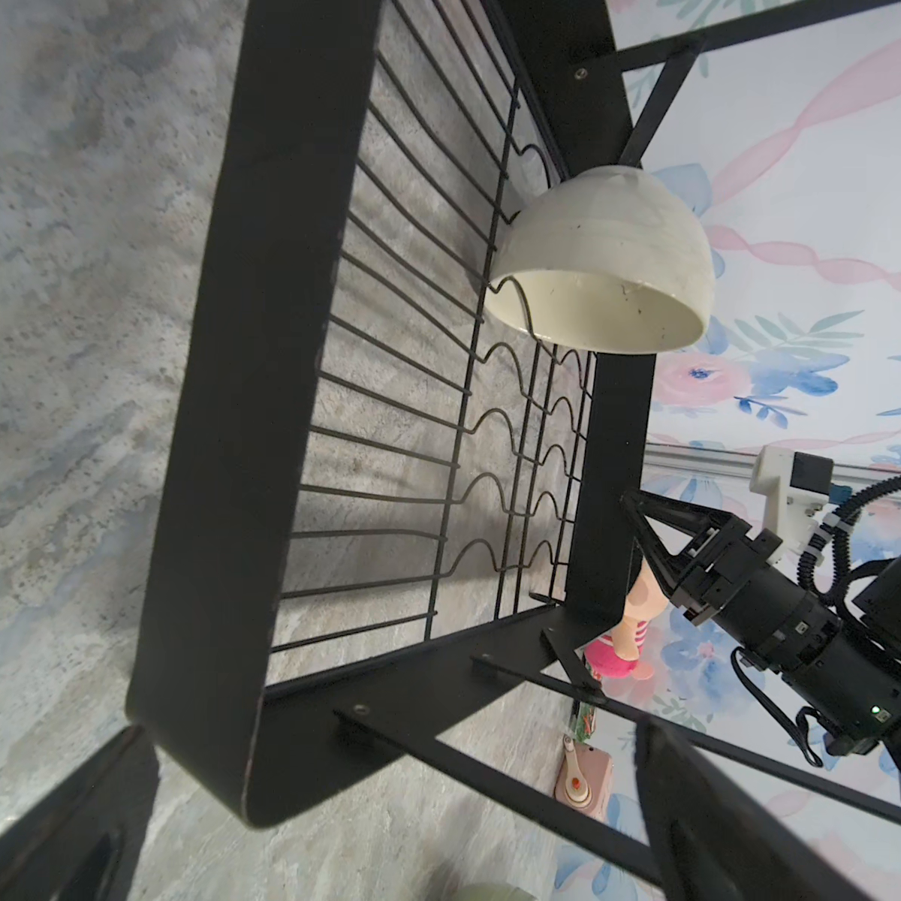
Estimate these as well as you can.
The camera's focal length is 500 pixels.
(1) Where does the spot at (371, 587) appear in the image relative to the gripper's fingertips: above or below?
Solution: Above.
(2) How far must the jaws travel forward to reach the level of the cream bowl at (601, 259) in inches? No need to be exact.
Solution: 7 inches.
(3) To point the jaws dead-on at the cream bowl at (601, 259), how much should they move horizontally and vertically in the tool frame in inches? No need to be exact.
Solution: Right: 3 inches and up: 2 inches.
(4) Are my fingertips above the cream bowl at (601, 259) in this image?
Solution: No.
